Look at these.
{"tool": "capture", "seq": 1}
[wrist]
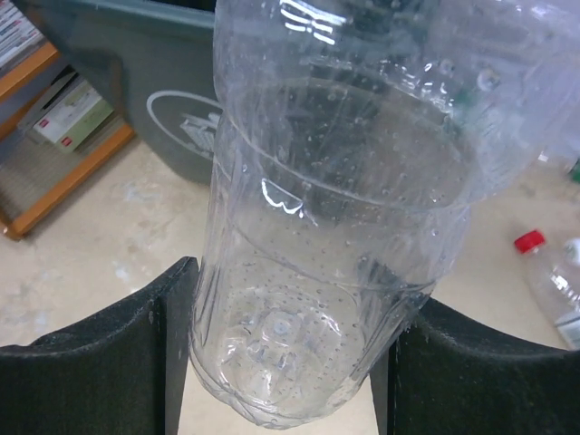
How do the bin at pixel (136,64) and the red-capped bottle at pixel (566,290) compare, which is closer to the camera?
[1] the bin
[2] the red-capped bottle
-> 1
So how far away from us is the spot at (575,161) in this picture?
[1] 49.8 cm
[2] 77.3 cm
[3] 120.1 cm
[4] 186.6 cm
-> 1
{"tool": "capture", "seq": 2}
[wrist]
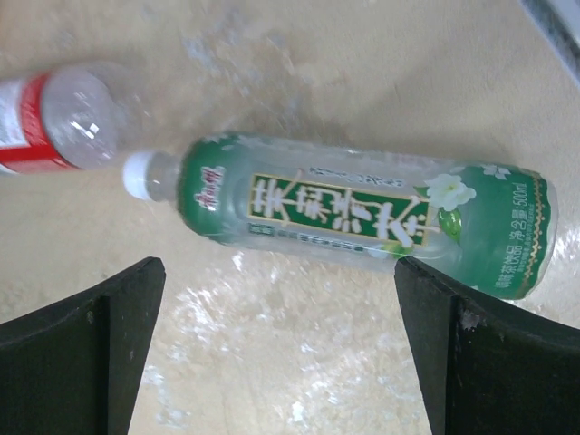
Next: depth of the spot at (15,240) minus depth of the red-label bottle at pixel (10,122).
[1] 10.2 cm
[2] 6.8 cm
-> 1
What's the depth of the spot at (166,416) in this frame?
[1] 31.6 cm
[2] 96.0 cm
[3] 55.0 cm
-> 1
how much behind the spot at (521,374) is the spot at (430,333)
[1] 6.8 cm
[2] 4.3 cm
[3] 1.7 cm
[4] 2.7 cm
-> 2
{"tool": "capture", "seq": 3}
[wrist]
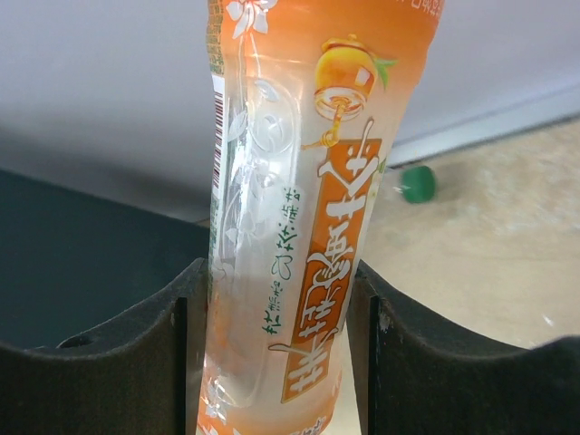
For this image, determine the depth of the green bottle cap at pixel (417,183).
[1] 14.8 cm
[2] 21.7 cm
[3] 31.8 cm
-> 3
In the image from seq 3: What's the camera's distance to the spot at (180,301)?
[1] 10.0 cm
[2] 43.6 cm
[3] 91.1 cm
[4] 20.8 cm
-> 1
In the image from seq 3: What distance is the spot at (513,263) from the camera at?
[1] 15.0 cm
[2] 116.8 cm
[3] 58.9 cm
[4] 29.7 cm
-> 4
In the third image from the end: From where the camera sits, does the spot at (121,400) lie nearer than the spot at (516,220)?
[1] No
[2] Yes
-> 2
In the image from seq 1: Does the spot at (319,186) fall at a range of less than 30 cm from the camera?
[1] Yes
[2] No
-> 1
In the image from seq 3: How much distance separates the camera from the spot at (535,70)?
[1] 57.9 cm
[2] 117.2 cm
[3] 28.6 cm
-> 3
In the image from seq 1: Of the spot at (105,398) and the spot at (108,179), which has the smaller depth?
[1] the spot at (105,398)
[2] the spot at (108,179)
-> 1
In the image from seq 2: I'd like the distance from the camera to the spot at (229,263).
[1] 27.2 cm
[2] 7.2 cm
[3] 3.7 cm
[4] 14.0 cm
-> 1
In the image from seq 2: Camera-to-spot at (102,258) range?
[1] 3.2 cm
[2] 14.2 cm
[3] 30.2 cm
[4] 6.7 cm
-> 3
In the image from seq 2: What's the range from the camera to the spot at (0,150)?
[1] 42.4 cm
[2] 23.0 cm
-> 2
